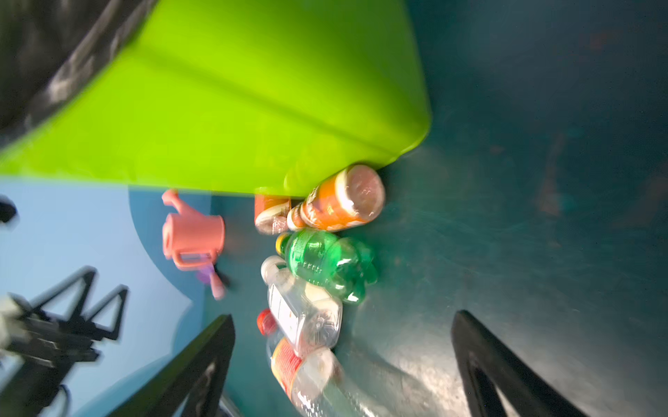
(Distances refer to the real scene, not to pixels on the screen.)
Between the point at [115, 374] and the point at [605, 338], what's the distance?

The point at [115, 374] and the point at [605, 338] sit about 91 cm from each other.

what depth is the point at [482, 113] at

The camera depth at the point at [482, 113] is 21 cm.

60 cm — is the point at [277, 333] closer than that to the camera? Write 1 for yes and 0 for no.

1

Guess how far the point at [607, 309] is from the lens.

The depth of the point at [607, 309] is 14 cm.

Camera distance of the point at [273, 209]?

In this image, the depth of the point at [273, 209] is roughly 36 cm.

